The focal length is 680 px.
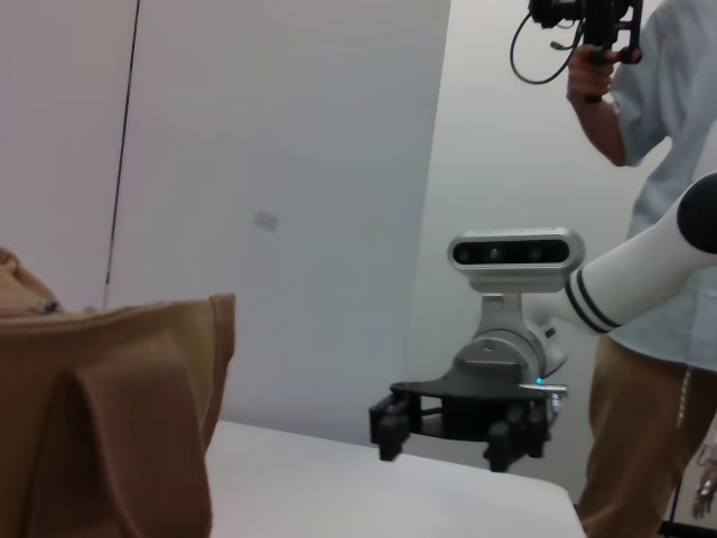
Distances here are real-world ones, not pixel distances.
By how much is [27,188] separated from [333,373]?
0.425m

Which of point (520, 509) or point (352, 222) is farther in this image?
point (352, 222)

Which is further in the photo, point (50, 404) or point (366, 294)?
point (366, 294)

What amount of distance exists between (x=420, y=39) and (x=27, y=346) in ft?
2.434

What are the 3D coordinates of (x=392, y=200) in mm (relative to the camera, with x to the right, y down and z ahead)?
(54, -93, 879)

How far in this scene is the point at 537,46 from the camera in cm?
219.4

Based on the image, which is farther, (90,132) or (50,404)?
(90,132)

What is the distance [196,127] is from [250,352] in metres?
0.308

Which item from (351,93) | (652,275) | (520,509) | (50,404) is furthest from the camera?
(351,93)

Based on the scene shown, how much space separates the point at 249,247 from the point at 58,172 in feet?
0.808

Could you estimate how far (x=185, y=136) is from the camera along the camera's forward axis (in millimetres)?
910

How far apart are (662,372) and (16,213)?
37.36 inches

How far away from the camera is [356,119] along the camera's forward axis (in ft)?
2.880

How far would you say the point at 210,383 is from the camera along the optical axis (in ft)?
0.984

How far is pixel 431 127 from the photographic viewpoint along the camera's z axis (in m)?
0.868

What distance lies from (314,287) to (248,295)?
0.295 feet

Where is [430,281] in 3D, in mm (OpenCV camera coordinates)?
(262, 32, 2236)

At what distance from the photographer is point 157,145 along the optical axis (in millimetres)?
915

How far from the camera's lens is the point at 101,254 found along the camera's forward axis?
0.901 m

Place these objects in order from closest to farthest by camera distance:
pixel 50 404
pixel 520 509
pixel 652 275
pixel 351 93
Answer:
1. pixel 50 404
2. pixel 652 275
3. pixel 520 509
4. pixel 351 93

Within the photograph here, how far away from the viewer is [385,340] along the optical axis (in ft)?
2.924

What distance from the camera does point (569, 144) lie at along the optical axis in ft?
7.143

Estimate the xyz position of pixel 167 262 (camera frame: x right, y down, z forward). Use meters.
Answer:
(-0.247, -0.012, 0.921)
